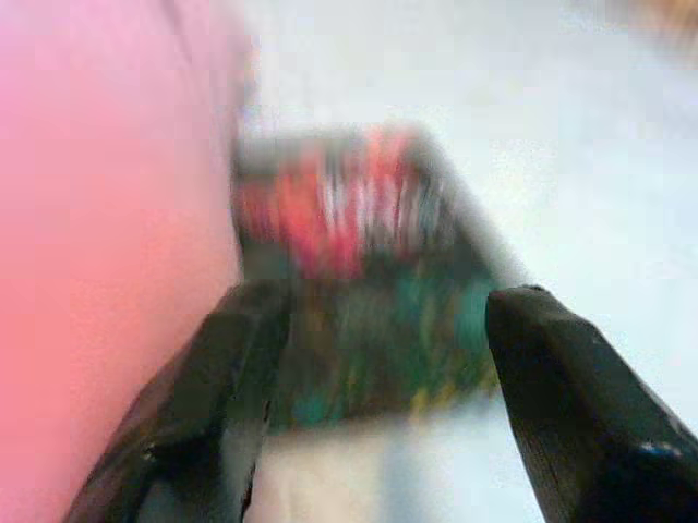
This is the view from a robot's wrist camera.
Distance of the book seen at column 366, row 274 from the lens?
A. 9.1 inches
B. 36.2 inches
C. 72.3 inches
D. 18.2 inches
A.

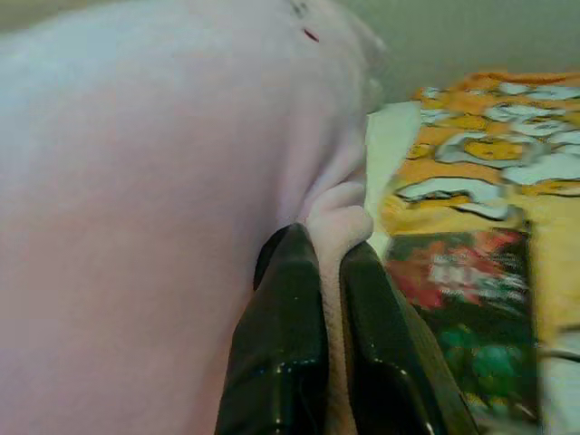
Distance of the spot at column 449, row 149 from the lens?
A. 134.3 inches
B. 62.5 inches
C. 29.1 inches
C.

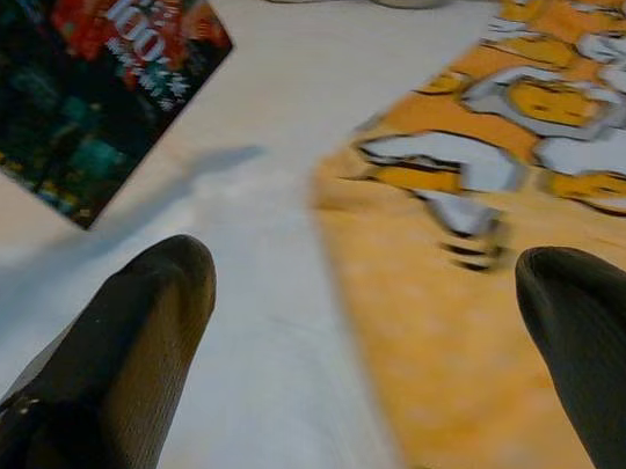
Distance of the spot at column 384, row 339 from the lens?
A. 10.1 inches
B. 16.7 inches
A.

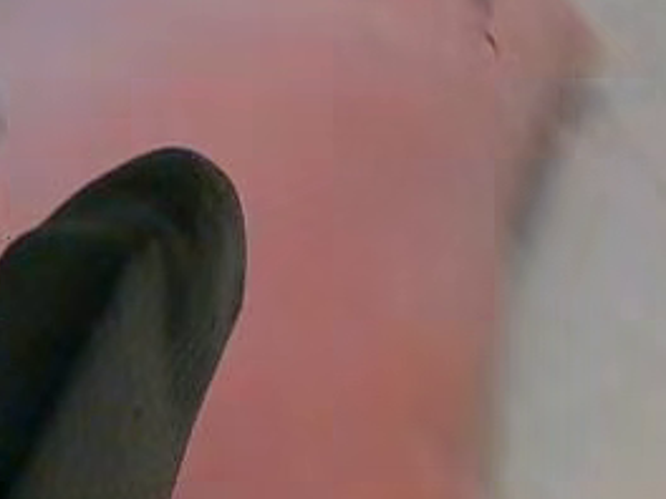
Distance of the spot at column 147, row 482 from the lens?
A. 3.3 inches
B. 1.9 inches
A.

